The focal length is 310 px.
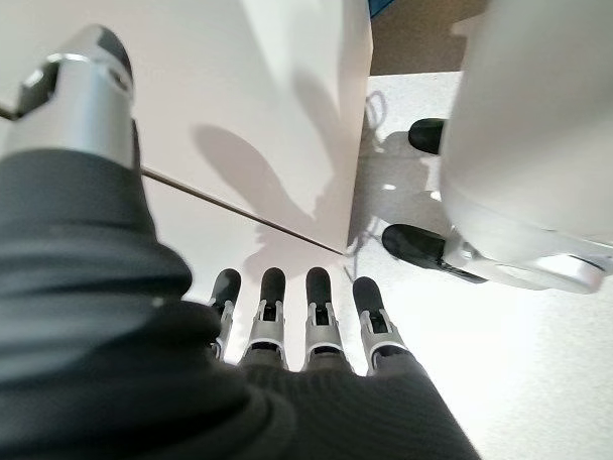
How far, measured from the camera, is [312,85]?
29.3 cm

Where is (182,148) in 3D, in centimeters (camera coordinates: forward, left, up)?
(13.6, 5.4, 3.6)

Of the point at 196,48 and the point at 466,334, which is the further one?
the point at 466,334

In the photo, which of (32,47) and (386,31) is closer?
(32,47)

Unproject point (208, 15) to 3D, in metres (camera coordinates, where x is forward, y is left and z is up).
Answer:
(0.140, 0.045, 0.098)

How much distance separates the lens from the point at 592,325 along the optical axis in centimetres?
53.7

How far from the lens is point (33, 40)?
77mm

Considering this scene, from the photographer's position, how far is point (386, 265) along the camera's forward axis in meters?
0.582

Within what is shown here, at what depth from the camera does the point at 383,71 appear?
2.057 feet

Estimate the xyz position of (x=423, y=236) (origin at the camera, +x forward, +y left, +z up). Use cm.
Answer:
(56.7, -20.1, -1.0)

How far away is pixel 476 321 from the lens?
1.830 ft

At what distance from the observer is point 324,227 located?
0.401 m

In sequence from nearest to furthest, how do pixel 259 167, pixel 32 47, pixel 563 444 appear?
pixel 32 47
pixel 259 167
pixel 563 444

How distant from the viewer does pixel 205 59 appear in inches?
5.60

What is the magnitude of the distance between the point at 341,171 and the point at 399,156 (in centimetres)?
19.4

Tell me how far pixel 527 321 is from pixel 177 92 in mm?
616

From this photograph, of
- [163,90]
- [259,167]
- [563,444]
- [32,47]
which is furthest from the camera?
[563,444]

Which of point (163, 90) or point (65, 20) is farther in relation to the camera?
point (163, 90)

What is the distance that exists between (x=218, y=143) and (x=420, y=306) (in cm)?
50.1

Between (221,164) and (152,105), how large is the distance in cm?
5.3

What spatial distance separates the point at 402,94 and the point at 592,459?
64.7 cm

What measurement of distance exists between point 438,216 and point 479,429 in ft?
1.093

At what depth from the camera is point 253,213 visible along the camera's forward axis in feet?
0.686
